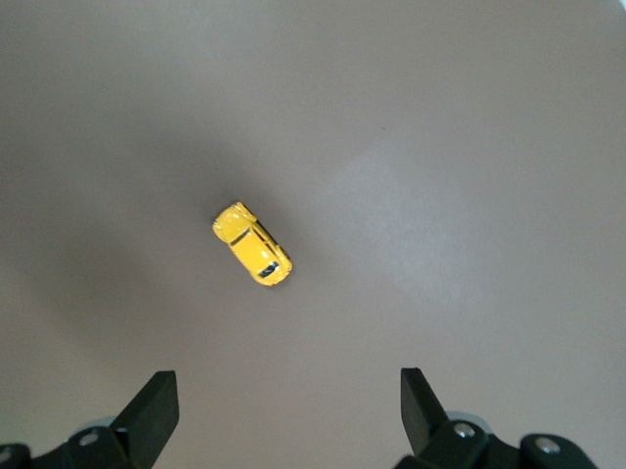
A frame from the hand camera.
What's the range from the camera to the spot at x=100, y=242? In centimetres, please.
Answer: About 48.1 cm.
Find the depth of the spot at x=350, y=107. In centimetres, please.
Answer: About 45.0 cm.
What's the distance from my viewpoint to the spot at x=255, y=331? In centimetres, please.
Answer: About 48.2 cm.
